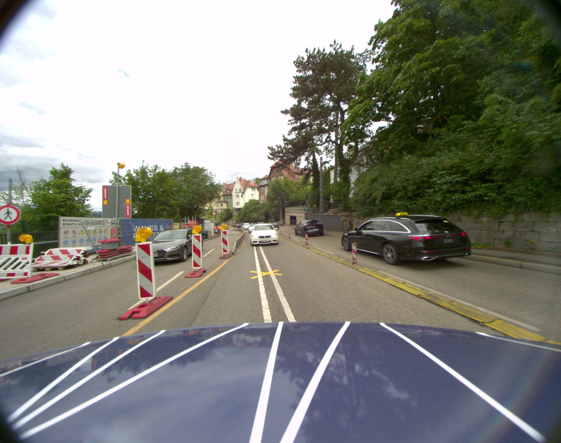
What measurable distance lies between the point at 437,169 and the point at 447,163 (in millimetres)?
1135

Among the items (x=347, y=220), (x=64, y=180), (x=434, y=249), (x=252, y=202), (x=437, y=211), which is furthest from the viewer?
(x=252, y=202)

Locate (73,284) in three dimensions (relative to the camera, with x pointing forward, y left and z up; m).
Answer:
(6.28, 6.63, -1.92)

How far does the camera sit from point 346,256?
8.41 metres

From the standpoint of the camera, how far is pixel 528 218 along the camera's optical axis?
5992 millimetres

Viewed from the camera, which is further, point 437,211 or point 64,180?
point 64,180

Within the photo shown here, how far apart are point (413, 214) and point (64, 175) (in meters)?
19.7

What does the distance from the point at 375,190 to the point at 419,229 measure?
277 inches

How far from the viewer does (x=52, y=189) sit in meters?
10.9

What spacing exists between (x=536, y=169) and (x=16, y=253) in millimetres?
14543

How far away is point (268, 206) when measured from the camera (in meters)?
63.0

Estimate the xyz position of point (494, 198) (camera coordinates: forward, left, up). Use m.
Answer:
(6.56, -7.10, 0.85)

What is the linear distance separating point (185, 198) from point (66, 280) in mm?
27485

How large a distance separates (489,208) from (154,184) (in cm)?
2335

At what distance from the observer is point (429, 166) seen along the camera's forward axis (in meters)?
8.79

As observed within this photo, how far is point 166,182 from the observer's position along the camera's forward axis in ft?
68.4

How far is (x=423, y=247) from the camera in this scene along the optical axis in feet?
16.3

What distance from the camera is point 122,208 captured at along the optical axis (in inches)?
372

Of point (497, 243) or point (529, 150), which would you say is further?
point (497, 243)

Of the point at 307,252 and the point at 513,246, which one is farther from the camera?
the point at 307,252

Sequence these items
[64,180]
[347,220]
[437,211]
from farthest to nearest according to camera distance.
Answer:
[347,220]
[64,180]
[437,211]

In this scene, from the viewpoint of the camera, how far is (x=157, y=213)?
2124cm

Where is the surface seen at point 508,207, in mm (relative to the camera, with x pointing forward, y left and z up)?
(6365, -7319, 504)
